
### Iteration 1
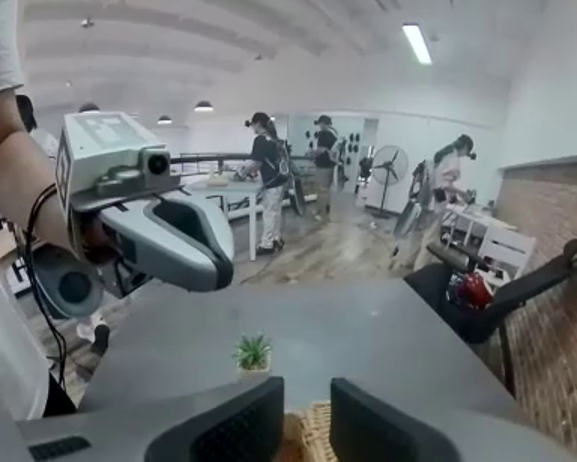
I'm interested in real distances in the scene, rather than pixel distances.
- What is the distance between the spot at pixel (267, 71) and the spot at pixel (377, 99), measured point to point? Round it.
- about 2.4 metres
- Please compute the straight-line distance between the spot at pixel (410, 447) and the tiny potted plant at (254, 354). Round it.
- about 0.3 metres

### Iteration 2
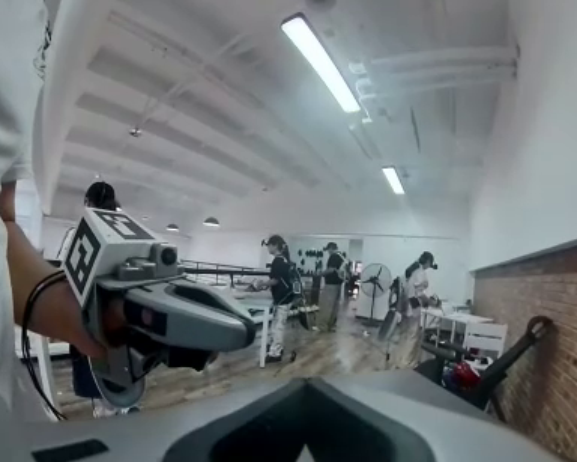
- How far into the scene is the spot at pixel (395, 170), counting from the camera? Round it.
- about 3.5 metres
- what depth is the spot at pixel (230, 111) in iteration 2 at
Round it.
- about 3.5 metres
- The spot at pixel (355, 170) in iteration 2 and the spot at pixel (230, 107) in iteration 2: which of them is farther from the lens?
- the spot at pixel (355, 170) in iteration 2
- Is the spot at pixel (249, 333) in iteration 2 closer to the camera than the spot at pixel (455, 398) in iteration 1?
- yes
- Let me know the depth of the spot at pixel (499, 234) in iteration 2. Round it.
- about 1.9 metres
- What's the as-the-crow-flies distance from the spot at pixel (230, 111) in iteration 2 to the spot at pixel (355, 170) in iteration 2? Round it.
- about 2.9 metres
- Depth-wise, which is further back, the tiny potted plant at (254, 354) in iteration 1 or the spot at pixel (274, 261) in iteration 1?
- the spot at pixel (274, 261) in iteration 1
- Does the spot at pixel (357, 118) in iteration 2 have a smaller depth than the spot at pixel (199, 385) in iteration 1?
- no
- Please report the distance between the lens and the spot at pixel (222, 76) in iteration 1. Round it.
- about 4.6 metres
